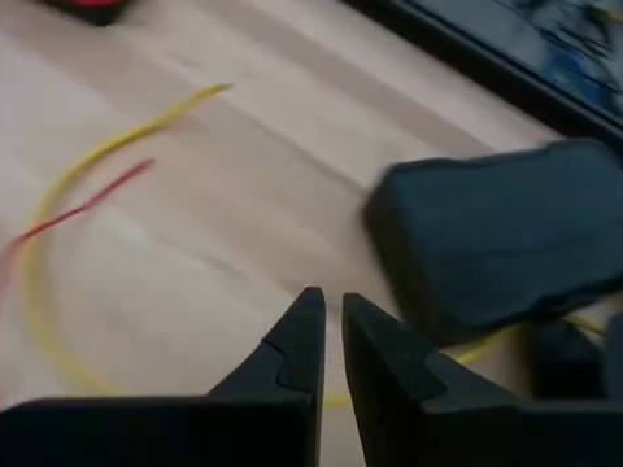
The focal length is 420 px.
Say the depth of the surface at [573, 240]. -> 213 mm
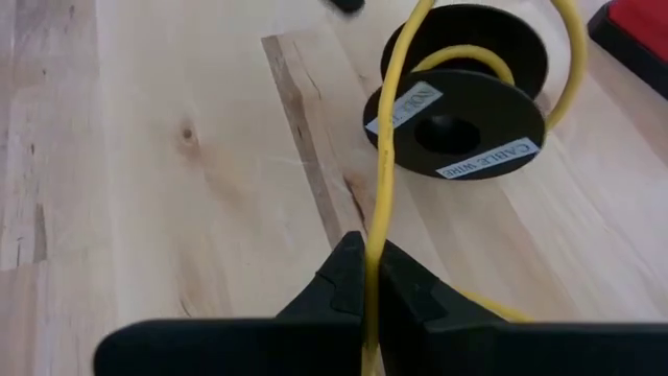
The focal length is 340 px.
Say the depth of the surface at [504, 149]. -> 131 mm
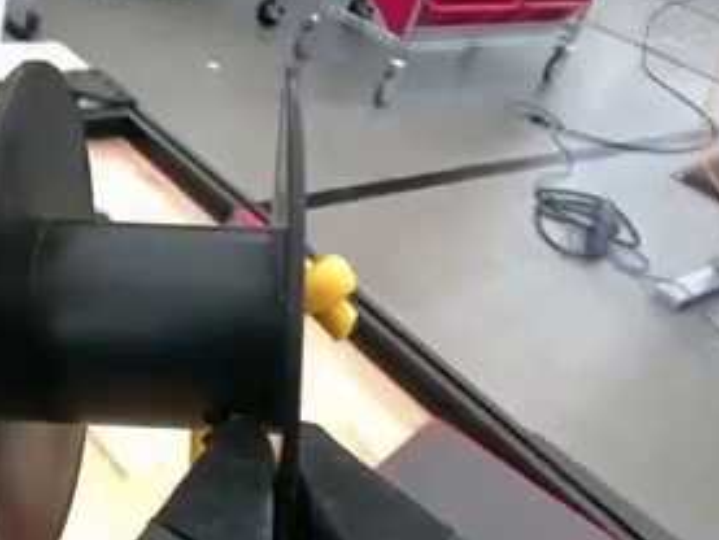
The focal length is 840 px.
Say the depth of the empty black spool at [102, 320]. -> 121 mm
